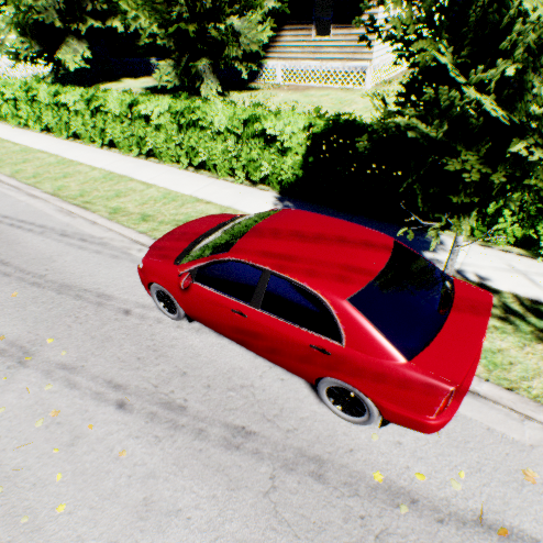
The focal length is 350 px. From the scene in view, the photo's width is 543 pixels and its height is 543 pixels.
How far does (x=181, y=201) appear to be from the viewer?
8690 millimetres

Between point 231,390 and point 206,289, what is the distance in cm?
136

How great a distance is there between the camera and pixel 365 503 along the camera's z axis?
3451 mm

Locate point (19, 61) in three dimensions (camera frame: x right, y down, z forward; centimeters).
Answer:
(-1639, -1360, 2212)

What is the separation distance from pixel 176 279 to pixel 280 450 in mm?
2549

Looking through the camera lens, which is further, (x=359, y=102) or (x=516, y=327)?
(x=359, y=102)

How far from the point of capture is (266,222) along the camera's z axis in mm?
4727

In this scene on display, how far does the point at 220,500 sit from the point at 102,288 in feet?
14.1

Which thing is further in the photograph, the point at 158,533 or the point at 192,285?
the point at 192,285

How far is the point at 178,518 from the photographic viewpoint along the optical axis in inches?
130

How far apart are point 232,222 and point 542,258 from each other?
516 centimetres

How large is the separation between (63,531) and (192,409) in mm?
1734

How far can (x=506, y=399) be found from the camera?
4.27 meters

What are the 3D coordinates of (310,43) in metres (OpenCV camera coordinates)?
(1.80, -11.04, 17.96)

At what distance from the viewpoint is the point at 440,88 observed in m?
3.51

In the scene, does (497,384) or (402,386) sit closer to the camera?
(402,386)

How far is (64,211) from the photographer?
28.8ft

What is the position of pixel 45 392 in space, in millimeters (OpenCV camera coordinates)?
(-3072, 1654, 4440)

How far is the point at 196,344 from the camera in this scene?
5.12 meters

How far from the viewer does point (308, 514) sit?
132 inches

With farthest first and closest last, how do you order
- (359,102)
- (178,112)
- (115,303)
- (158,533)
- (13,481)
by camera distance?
(359,102)
(178,112)
(115,303)
(13,481)
(158,533)

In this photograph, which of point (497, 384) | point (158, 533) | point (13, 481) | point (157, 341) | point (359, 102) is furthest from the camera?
point (359, 102)

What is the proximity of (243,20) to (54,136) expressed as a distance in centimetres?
957
